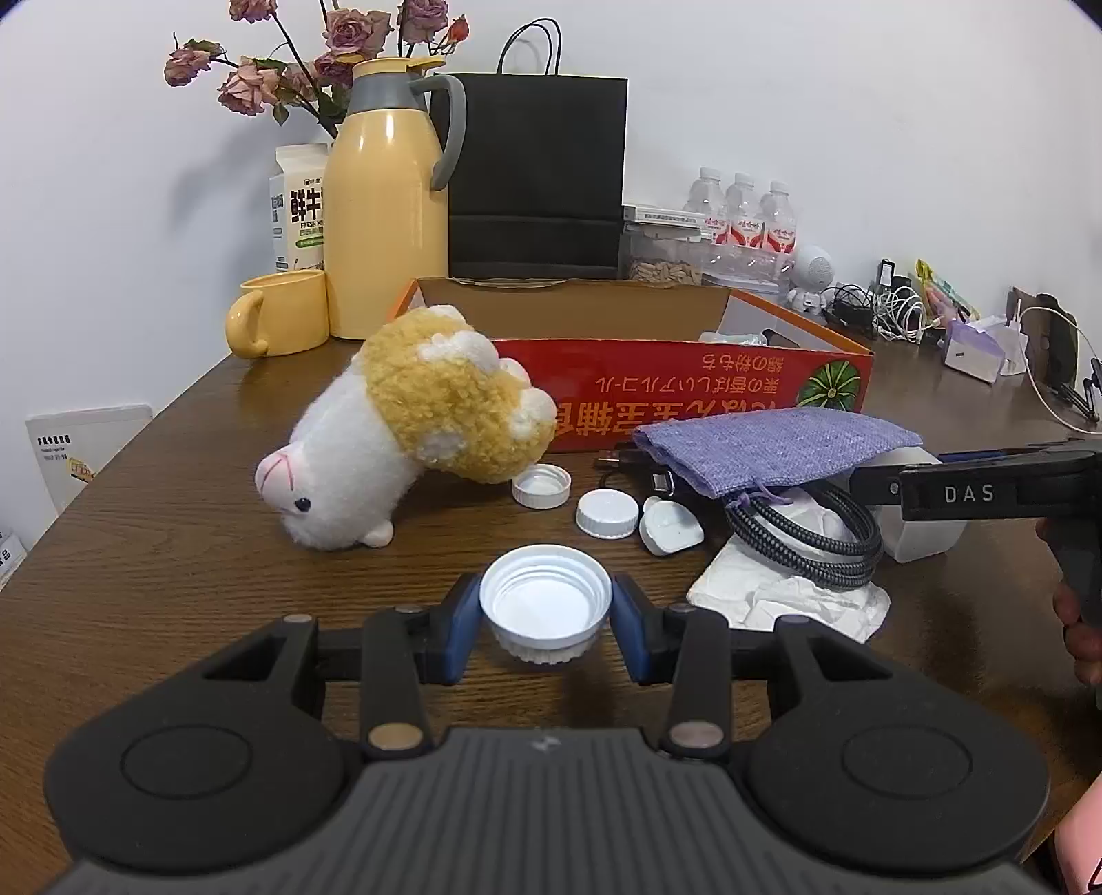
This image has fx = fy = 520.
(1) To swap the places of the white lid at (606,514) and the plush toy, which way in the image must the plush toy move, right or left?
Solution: right
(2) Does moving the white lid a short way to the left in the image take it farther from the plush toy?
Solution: no
